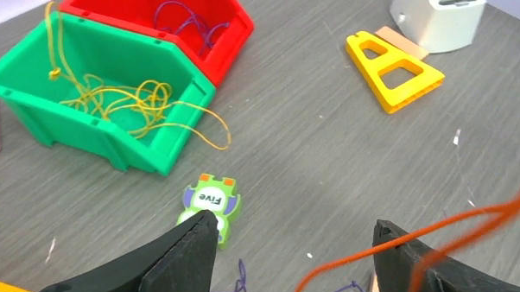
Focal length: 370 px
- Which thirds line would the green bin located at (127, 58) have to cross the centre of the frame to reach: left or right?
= right
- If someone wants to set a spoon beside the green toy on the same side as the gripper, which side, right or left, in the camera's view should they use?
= right
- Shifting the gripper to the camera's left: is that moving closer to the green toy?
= yes
